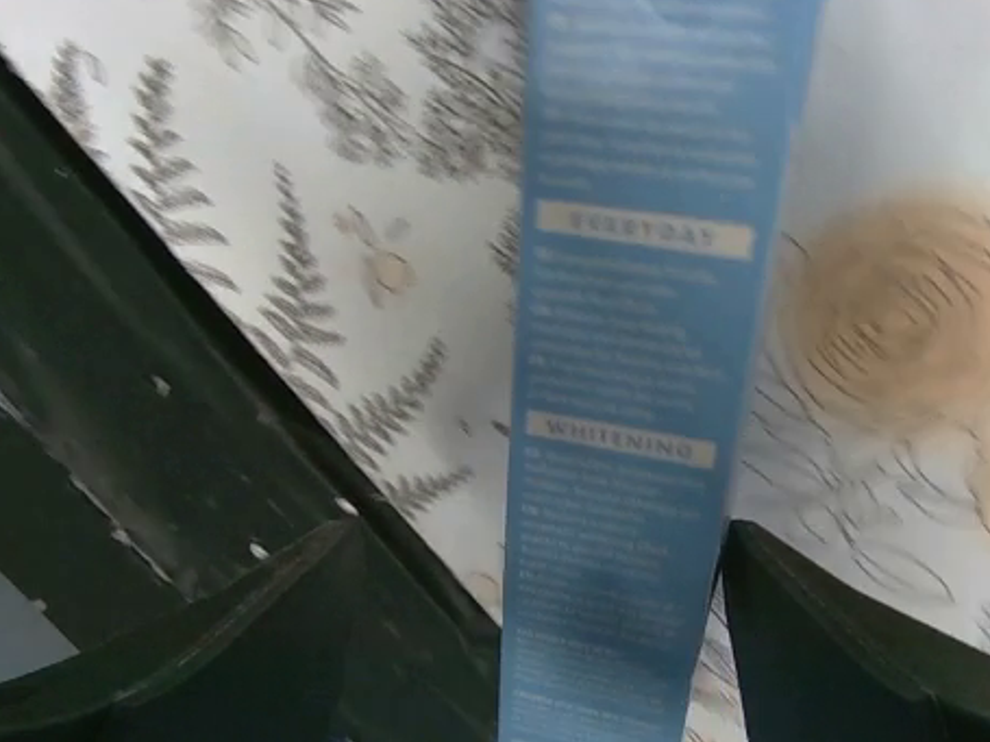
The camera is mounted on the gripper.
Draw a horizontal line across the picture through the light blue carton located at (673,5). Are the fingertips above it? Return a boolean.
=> false
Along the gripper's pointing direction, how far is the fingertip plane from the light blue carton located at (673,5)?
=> 0.7in
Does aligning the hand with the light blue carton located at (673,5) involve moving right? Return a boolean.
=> true
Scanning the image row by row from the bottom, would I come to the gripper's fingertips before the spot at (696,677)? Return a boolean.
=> false
